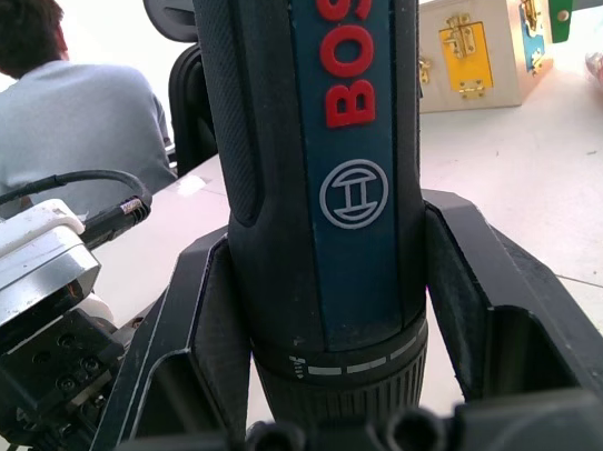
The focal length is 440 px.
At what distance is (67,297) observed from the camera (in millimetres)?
138

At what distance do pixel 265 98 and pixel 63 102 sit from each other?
3.483 ft

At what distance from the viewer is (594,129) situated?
39.7 cm

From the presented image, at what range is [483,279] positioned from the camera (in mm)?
62

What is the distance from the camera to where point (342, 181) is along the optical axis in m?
0.068

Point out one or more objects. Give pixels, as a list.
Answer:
- seated person (58, 112)

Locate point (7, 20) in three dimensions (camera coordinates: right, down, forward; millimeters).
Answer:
(-656, -457, 922)

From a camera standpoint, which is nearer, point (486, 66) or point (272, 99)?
point (272, 99)

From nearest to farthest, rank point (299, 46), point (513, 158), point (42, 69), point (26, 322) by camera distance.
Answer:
1. point (299, 46)
2. point (26, 322)
3. point (513, 158)
4. point (42, 69)

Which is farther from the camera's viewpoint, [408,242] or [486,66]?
[486,66]

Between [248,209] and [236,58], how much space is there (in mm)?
24

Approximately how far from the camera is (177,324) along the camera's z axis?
0.064 metres

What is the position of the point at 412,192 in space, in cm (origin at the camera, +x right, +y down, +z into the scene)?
(1.9, -0.6, 7.5)

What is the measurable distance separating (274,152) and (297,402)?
5.1cm

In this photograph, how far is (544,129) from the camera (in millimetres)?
422

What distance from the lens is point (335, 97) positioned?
0.063 metres

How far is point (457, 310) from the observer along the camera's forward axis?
0.069 m
